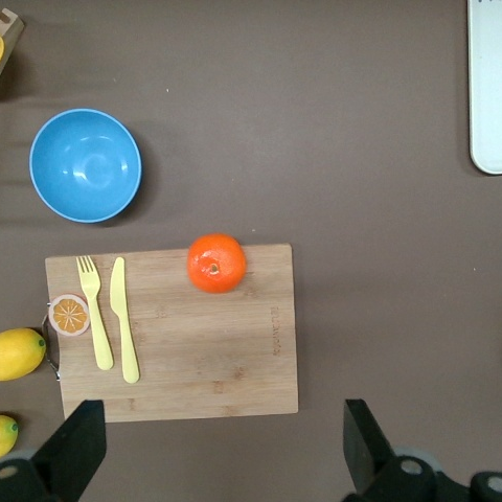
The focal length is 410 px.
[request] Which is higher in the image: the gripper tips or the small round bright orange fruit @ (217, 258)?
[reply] The small round bright orange fruit @ (217, 258).
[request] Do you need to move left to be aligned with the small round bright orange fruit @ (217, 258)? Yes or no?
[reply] Yes.
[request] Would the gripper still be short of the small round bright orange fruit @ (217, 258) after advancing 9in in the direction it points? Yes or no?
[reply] Yes.
